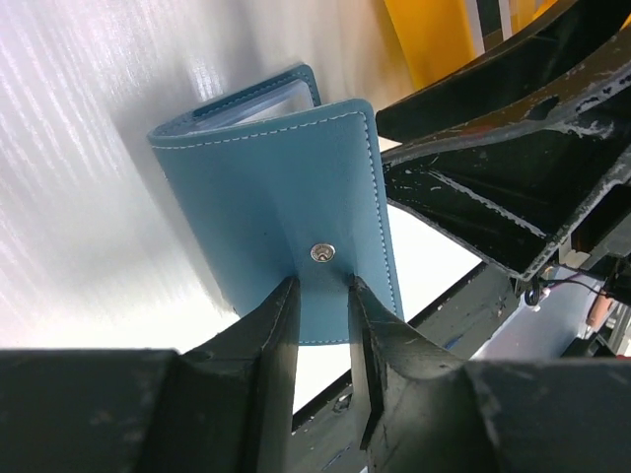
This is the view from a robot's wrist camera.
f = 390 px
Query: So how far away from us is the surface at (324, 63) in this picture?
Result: about 0.174 m
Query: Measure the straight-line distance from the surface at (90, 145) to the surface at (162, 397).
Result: about 0.121 m
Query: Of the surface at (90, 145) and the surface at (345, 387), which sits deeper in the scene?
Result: the surface at (345, 387)
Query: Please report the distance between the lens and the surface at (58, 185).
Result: about 0.124 m
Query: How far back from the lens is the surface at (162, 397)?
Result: about 0.032 m
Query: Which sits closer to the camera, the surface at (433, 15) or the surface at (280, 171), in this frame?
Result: the surface at (280, 171)
